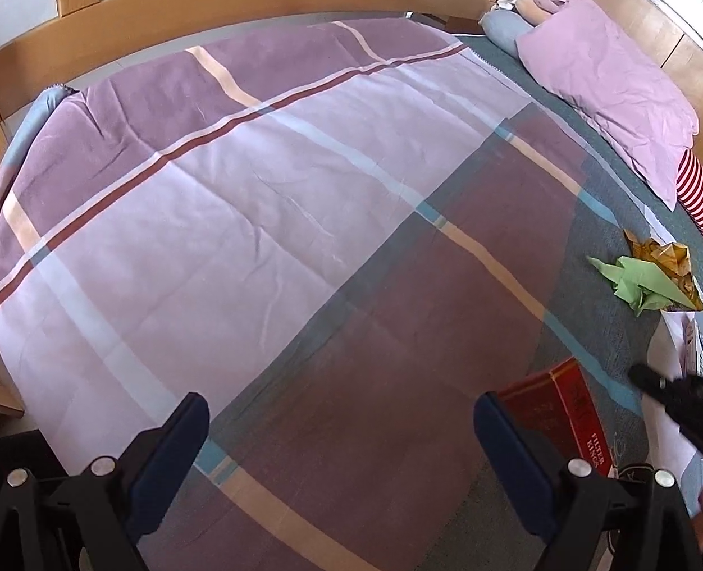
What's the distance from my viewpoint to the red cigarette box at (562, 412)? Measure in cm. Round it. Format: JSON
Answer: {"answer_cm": 13}
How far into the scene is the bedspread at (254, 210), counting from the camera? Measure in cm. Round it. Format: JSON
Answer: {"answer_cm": 20}
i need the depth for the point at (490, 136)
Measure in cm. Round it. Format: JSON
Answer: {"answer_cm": 32}
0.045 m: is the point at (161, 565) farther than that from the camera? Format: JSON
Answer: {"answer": true}
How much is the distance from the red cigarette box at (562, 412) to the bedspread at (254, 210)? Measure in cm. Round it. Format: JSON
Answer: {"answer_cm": 20}
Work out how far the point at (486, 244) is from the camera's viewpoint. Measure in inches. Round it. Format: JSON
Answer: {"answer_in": 9}
